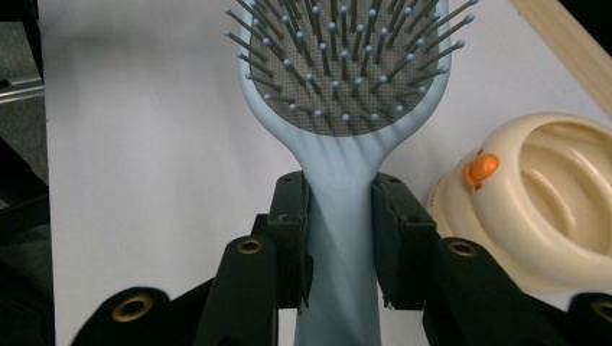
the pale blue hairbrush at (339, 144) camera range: 0.083 m.
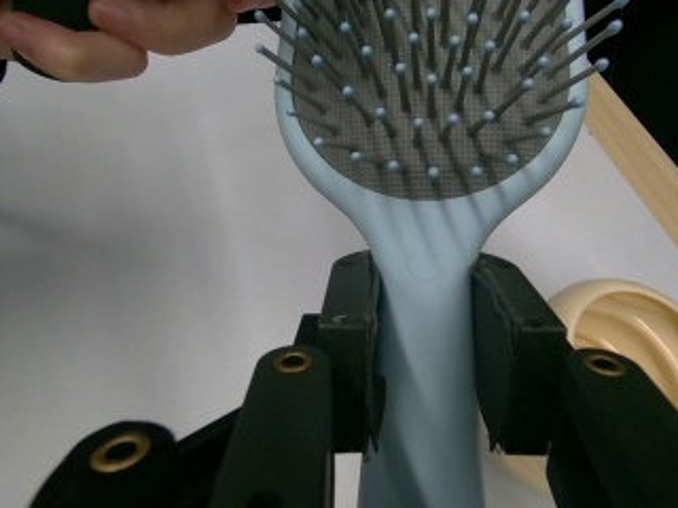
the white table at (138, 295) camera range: 0.298 m.
